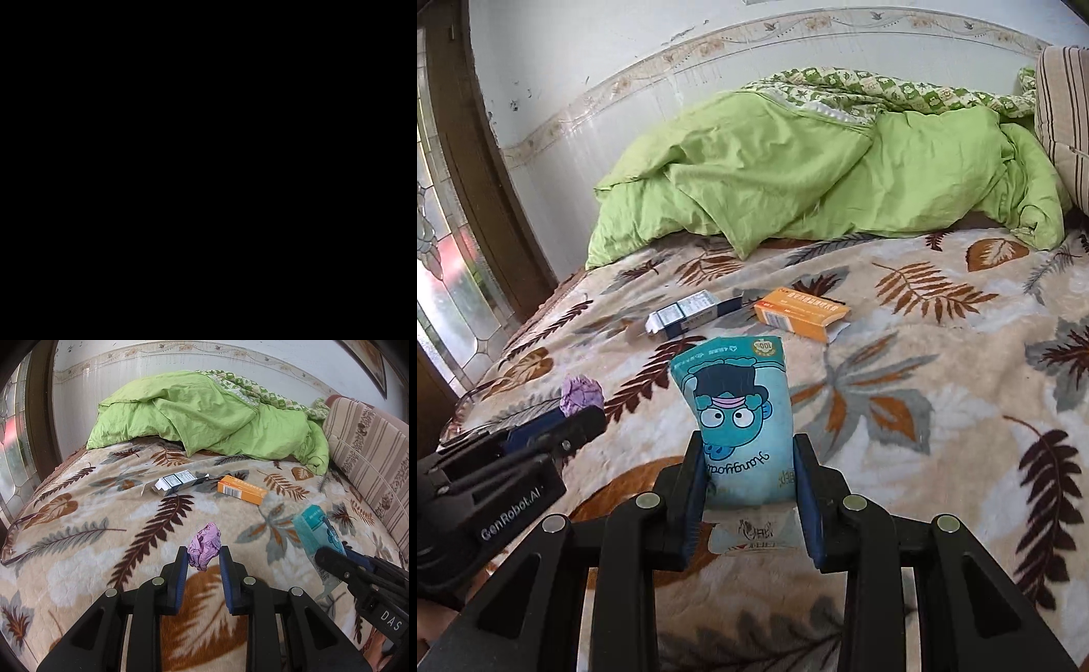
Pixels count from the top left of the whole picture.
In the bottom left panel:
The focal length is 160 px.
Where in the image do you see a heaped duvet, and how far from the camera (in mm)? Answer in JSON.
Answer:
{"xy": [205, 416], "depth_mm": 439}

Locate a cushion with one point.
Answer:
[370, 463]

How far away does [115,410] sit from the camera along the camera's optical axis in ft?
1.488

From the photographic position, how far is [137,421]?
0.435 metres

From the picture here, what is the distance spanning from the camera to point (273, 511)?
310 millimetres

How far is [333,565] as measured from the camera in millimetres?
88

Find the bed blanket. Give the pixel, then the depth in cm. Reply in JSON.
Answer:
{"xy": [77, 570], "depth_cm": 15.5}

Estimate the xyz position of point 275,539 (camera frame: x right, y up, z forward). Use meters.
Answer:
(0.123, -0.051, 0.251)

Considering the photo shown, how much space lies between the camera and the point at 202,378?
0.466 metres

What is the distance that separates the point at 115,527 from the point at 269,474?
1.441 ft

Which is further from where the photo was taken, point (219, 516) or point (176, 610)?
point (219, 516)

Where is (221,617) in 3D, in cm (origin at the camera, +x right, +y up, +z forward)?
(2.0, -11.8, 14.4)

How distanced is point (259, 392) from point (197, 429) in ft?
1.478

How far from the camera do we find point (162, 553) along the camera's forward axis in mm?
208

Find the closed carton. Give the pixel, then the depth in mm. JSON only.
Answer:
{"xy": [241, 493], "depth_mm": 318}

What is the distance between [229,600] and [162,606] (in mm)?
34

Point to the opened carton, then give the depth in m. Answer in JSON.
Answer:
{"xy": [176, 485], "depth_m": 0.299}

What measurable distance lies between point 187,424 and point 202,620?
497 millimetres

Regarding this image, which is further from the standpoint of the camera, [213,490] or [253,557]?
[213,490]

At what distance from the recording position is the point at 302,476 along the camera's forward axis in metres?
0.488

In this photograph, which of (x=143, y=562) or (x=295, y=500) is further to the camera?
(x=295, y=500)

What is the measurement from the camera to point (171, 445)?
51.8cm
